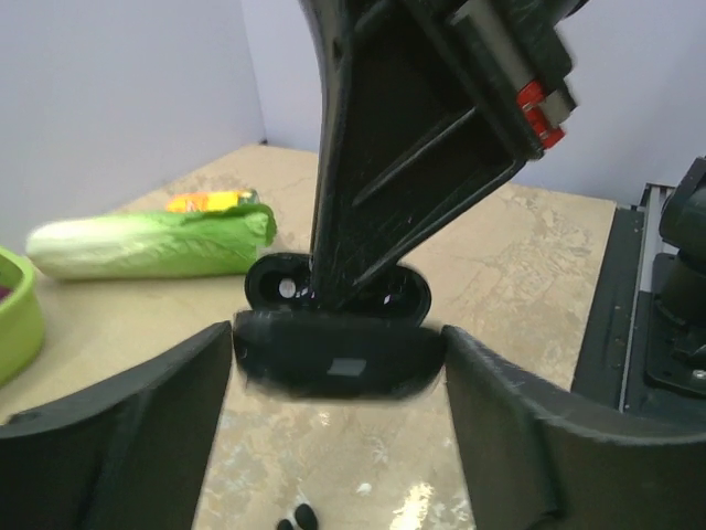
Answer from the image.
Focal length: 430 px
Question: Of pixel (439, 226) and pixel (663, 52), which one is farther from the camera?
Answer: pixel (663, 52)

Question: how much deeper in the frame is pixel (524, 236) than pixel (124, 339)
Answer: roughly 10.4 cm

Question: Which one is more distant from the lens: pixel (325, 236) or pixel (448, 423)?
Answer: pixel (448, 423)

Question: Could you estimate how far pixel (372, 116) is from the camera?
Answer: roughly 13.1 cm

Question: Could you work out the distance between pixel (448, 423) and pixel (372, 116)?
Answer: roughly 27.2 cm

